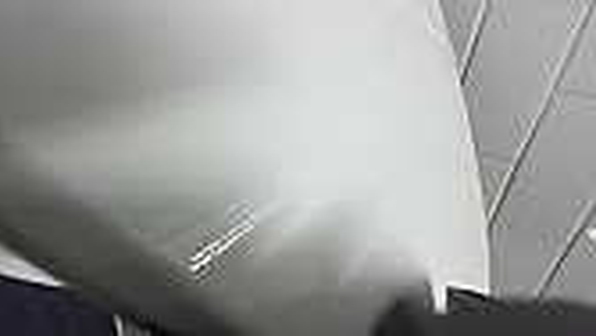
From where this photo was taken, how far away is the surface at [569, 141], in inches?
About 11.4 inches
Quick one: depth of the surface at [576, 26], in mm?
About 259 millimetres
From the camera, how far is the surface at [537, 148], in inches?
About 11.7 inches
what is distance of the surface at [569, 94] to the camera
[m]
About 0.278 metres
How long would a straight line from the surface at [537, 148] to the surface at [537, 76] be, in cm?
About 6.4 centimetres
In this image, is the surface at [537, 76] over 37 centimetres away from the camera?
No
